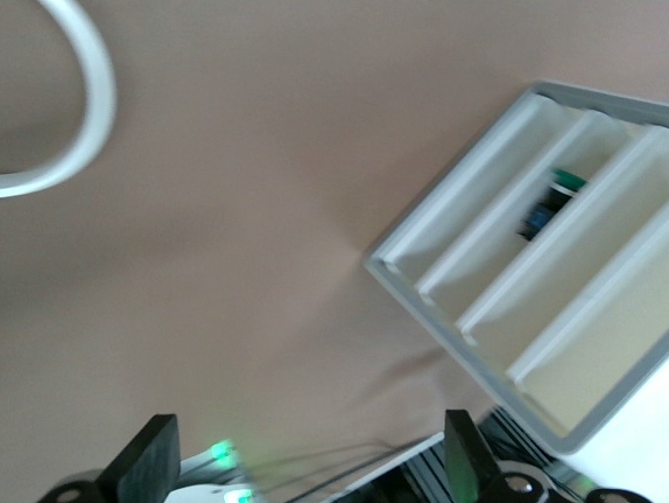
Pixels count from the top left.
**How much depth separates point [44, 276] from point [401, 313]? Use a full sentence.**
The depth offset of point [401, 313] relative to point [44, 276] is 22.1 cm.

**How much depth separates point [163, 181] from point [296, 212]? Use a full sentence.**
The depth offset of point [296, 212] relative to point [163, 181] is 7.1 cm.

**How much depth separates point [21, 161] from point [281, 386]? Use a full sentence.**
The depth offset of point [281, 386] relative to point [21, 161] is 23.8 cm.

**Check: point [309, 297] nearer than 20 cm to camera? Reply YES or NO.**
NO

